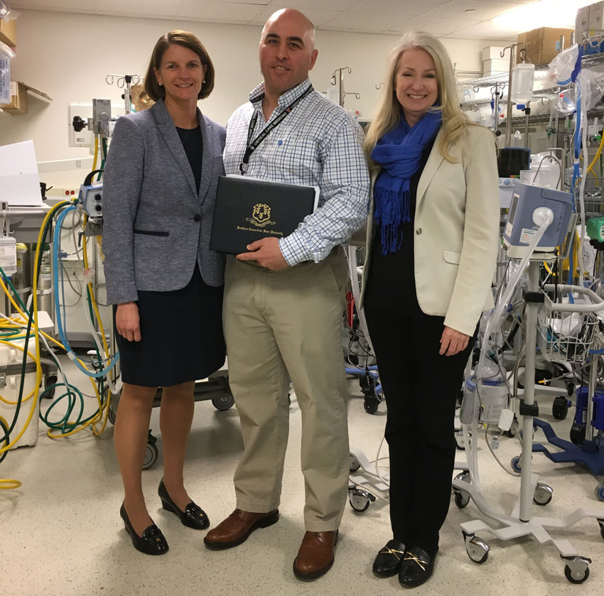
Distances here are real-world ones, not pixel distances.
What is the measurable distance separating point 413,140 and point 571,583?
1.39 metres

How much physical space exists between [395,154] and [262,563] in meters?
1.29

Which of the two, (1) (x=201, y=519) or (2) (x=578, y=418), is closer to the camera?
(1) (x=201, y=519)

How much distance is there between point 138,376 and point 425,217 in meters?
0.96

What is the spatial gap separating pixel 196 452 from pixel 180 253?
49.1 inches

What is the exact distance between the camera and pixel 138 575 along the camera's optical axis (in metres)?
1.83

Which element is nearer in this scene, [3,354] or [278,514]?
[278,514]

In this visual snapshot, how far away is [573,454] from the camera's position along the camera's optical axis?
261cm

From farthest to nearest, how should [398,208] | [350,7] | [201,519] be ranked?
1. [350,7]
2. [201,519]
3. [398,208]

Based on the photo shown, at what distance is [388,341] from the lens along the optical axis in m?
1.76

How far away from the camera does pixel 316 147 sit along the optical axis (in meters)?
1.71

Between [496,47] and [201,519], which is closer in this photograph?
[201,519]

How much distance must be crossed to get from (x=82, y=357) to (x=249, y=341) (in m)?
3.05

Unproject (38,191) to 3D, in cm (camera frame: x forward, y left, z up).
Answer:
(302, 130, 53)

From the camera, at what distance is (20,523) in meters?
2.13

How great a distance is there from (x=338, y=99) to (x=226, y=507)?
336 centimetres

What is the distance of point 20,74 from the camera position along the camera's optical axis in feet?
17.6

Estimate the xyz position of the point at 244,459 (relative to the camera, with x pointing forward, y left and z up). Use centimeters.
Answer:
(200, 19, -53)

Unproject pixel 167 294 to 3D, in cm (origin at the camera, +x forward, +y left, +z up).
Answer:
(181, 40, 1)

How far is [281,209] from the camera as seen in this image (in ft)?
5.49

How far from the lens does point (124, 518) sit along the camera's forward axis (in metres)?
2.01

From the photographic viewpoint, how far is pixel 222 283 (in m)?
1.91

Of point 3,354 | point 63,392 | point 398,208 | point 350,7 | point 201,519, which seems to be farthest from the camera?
point 350,7
